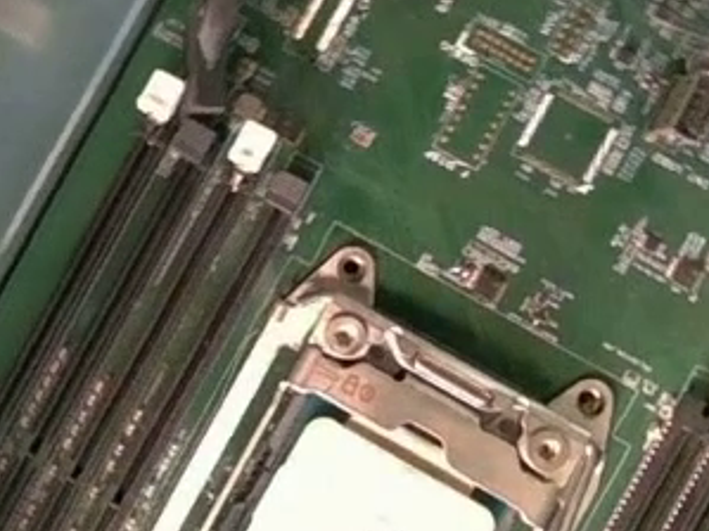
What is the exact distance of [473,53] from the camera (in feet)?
0.648

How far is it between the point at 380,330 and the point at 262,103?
0.175ft

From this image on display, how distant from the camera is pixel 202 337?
0.196m

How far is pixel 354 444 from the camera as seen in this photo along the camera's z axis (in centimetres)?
19.4

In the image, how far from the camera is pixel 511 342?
7.95 inches

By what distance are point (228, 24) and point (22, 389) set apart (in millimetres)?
91

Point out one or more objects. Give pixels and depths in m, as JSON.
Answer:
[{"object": "silvery cpu cover", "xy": [439, 378], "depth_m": 0.196}, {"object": "pale silvery-tan cpu", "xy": [333, 520], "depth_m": 0.195}, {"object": "green motherboard", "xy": [617, 205], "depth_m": 0.201}]

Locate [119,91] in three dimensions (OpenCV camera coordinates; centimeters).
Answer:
(-5.0, -3.7, 19.6)

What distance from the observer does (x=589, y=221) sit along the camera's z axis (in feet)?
0.658

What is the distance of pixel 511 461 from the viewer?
0.197 meters

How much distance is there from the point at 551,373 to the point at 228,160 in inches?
3.14

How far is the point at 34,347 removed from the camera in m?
0.195

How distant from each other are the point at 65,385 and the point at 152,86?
0.066 meters

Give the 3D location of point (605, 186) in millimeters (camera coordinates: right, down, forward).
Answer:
(52, -17, 200)

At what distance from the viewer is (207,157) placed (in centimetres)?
18.4
